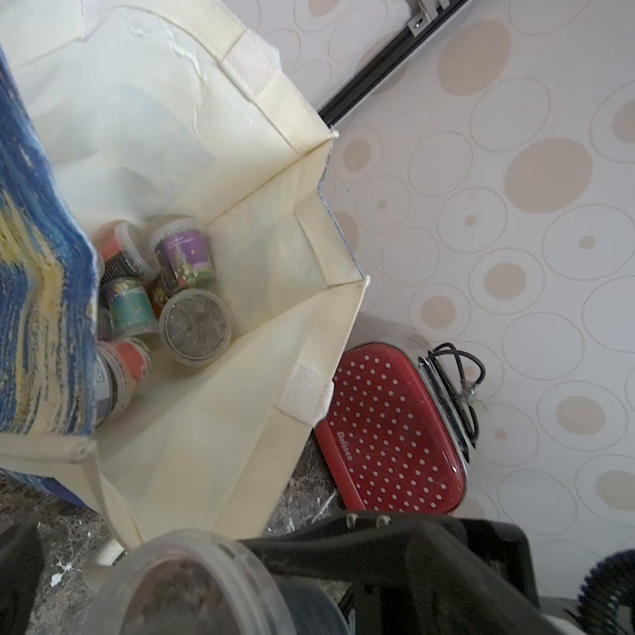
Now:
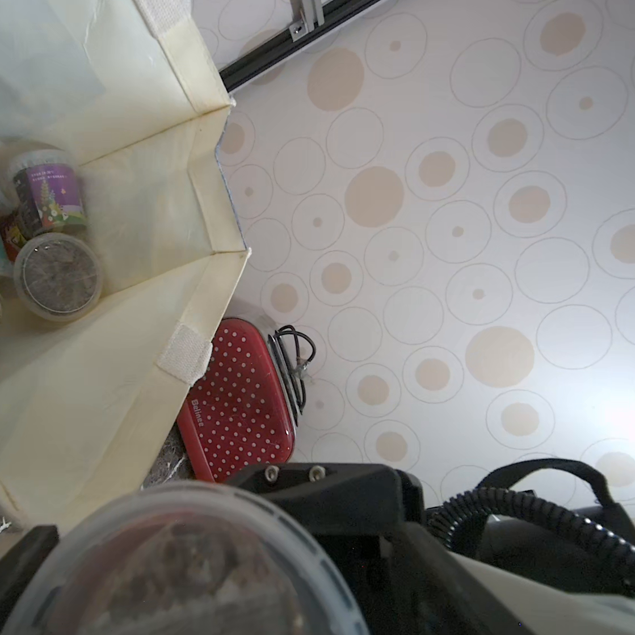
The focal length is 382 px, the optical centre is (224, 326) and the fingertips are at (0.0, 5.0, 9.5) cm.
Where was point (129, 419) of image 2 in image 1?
[252, 461]
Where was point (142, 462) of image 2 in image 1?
[267, 501]
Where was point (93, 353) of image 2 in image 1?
[221, 397]
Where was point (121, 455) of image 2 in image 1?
[246, 495]
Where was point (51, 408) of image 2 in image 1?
[183, 452]
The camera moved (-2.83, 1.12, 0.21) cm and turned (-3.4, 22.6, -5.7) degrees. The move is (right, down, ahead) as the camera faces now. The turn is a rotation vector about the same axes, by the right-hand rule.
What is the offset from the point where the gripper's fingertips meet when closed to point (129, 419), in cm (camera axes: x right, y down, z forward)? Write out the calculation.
Same point in image 1: (252, 461)
Lens distortion: small
Corrected for the turn = (252, 461) rotated by (3.4, -22.6, 5.7) degrees = (85, 437)
Shift in x = 85 - 129 = -44 px
Pixels from centre = 85 - 224 = -139 px
Depth = (focal length × move right - pixels from centre × move ahead) / shift = (382 × (-2.83) - (-139) × 0.21) / (-44) = (-1081.06 - (-29.19)) / (-44) = -1051.87 / (-44) = 23.9 cm
Right of the camera ≈ -6.0 cm
Down from the camera ≈ 5.5 cm
From the fingertips = (right, down, depth) - fingertips = (-6.0, 5.5, 23.9) - (0.0, 5.0, 9.5) = (-6.0, 0.5, 14.4) cm
Between the fingers? no
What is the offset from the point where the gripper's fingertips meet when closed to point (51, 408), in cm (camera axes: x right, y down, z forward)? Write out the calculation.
Same point in image 1: (183, 452)
Lens distortion: small
Corrected for the turn = (183, 452) rotated by (3.4, -22.6, 5.7) degrees = (4, 429)
Shift in x = 4 - 51 = -47 px
Pixels from centre = 4 - 224 = -220 px
Depth = (focal length × move right - pixels from centre × move ahead) / shift = (382 × (-2.83) - (-220) × 0.21) / (-47) = (-1081.06 - (-46.2)) / (-47) = -1034.86 / (-47) = 22.0 cm
Right of the camera ≈ -9.9 cm
Down from the camera ≈ 4.4 cm
From the fingertips = (right, down, depth) - fingertips = (-9.9, 4.4, 22.0) - (0.0, 5.0, 9.5) = (-9.9, -0.6, 12.5) cm
Between the fingers? no
